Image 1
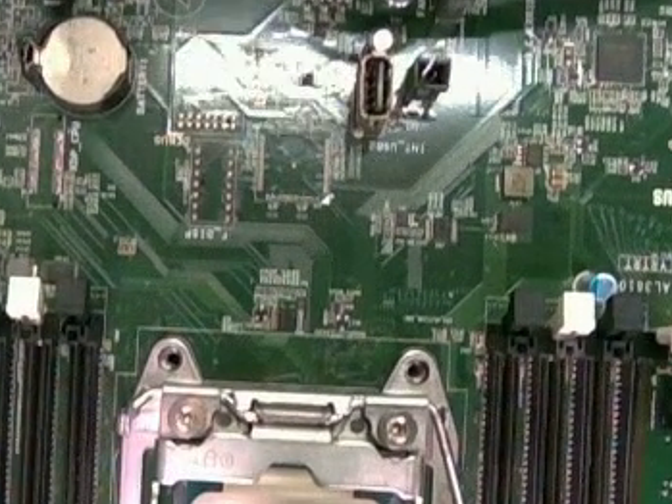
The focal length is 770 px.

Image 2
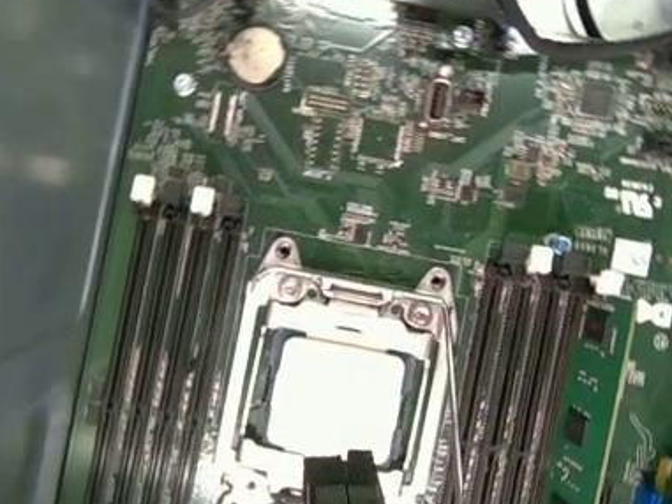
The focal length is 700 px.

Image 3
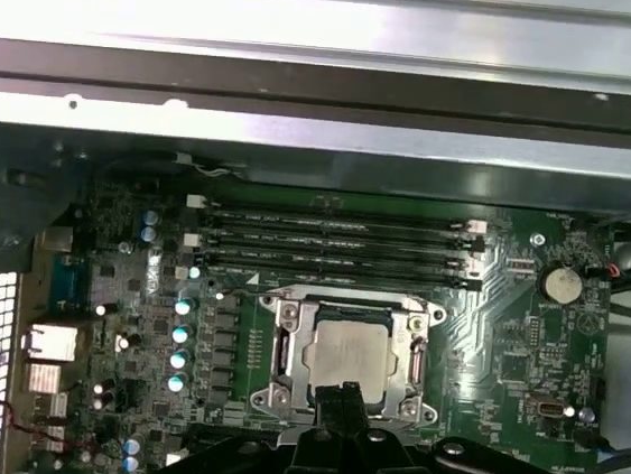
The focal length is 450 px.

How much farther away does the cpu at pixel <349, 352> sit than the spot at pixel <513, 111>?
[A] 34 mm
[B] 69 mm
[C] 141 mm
[C] 141 mm
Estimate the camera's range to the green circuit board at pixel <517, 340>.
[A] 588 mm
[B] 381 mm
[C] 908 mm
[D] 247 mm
[D] 247 mm
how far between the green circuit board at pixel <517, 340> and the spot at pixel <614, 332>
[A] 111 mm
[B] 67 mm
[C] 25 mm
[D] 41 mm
[B] 67 mm
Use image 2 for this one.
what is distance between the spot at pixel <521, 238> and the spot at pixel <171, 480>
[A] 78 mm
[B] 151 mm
[B] 151 mm
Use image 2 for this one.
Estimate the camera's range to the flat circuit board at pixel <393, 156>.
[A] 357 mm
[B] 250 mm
[B] 250 mm
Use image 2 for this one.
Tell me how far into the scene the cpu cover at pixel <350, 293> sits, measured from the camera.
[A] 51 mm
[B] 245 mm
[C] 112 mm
[B] 245 mm
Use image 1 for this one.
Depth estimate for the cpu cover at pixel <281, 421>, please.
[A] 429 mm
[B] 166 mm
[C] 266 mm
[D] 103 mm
[B] 166 mm
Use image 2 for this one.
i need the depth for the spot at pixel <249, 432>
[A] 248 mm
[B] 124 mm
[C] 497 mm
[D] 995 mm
[A] 248 mm
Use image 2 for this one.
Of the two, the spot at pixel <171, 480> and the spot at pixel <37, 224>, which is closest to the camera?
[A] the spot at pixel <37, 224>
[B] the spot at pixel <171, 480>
[A] the spot at pixel <37, 224>
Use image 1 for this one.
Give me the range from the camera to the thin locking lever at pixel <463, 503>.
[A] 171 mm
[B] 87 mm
[A] 171 mm
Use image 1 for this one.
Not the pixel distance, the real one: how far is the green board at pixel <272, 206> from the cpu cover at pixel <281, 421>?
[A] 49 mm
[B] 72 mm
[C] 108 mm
[A] 49 mm
